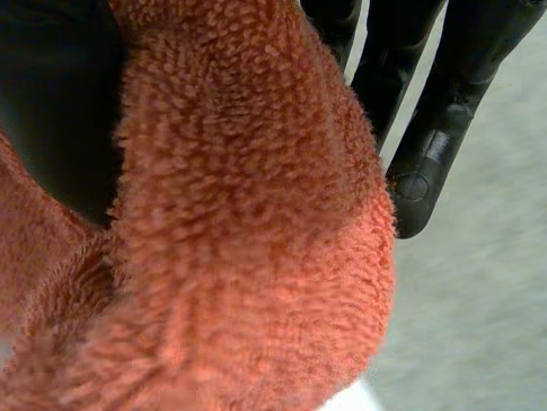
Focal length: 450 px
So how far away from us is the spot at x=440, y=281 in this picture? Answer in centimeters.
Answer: About 49.8 cm.
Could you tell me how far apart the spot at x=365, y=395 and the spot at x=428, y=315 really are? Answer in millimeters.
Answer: It's about 119 mm.
